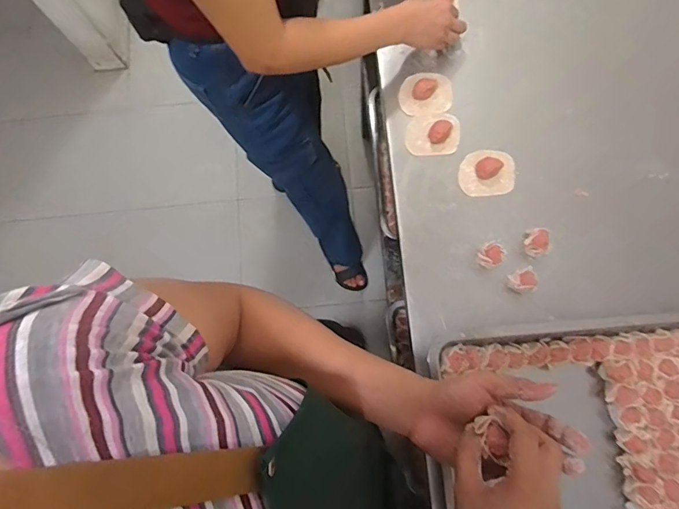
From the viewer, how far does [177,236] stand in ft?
5.24

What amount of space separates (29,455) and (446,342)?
506 millimetres

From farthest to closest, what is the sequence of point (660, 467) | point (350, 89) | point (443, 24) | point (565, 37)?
point (350, 89) > point (565, 37) > point (443, 24) > point (660, 467)

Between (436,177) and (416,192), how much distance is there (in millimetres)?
39

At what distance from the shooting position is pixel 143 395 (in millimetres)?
221

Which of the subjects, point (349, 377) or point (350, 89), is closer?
point (349, 377)

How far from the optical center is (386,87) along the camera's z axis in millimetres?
754

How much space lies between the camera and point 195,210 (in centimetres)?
171.2

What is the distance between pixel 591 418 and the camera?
2.123 ft

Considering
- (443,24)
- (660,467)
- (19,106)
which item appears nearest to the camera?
(660,467)

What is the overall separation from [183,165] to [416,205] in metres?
1.33

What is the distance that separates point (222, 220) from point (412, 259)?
1.13 m

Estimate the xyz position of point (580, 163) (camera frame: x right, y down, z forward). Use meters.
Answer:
(0.393, -0.149, 0.725)

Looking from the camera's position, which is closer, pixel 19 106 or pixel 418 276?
pixel 418 276

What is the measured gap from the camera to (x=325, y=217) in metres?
1.16

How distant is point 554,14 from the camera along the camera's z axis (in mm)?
771

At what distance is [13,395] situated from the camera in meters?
0.18

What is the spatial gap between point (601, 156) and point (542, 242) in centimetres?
19.8

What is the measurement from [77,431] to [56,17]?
1.79 meters

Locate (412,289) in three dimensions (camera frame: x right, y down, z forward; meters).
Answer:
(0.112, 0.053, 0.677)

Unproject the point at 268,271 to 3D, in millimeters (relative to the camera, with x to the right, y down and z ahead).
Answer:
(-249, 60, 1563)

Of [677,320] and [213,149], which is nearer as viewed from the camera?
[677,320]

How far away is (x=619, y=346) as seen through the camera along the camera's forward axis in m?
0.62
